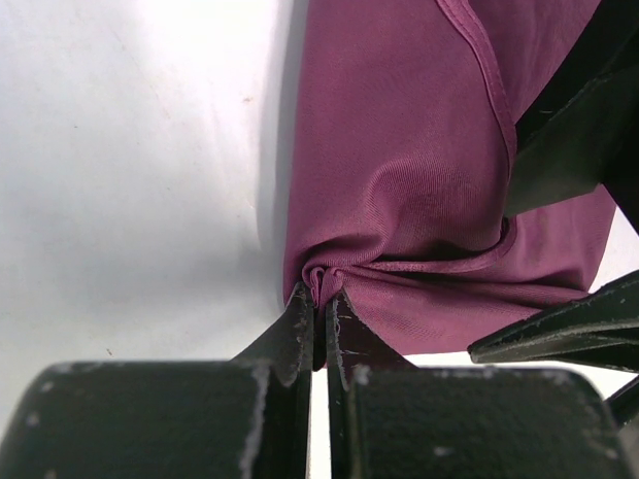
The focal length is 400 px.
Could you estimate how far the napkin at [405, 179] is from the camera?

Approximately 6.0 in.

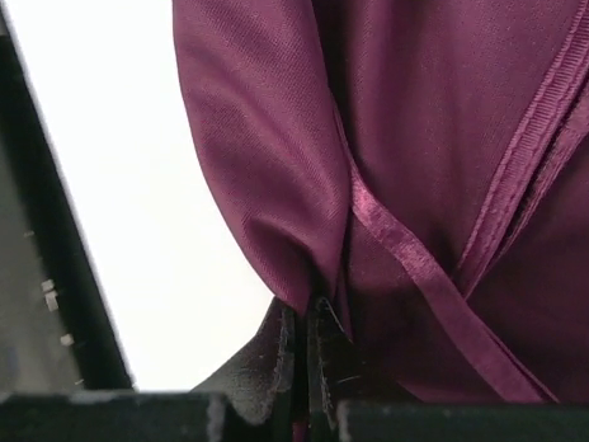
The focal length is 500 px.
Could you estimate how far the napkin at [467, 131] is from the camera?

Approximately 4.8 in.

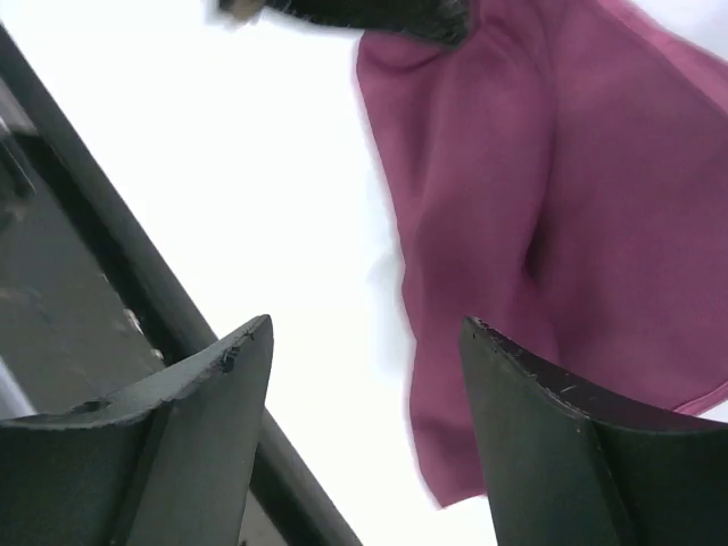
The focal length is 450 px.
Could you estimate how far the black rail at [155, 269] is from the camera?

Approximately 10.7 in.

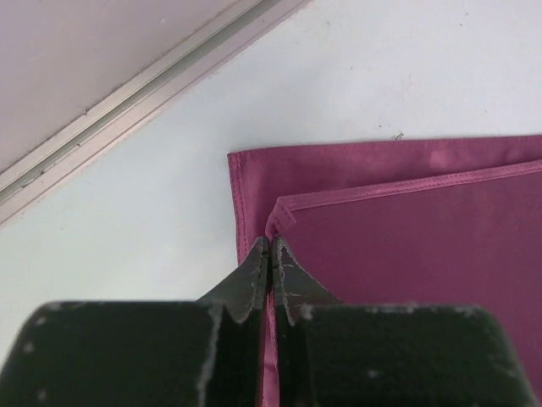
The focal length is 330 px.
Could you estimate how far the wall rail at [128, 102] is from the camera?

Approximately 9.9 in.

